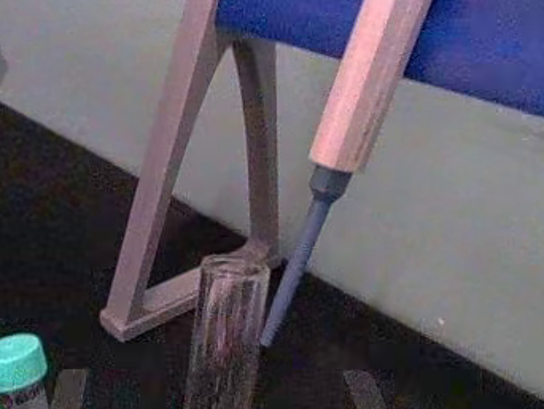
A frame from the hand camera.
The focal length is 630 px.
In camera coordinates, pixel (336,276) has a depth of 510 millimeters.
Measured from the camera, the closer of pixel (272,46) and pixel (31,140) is pixel (272,46).
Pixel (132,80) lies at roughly 614 millimeters from the camera.
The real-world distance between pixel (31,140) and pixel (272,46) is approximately 397 millimeters.
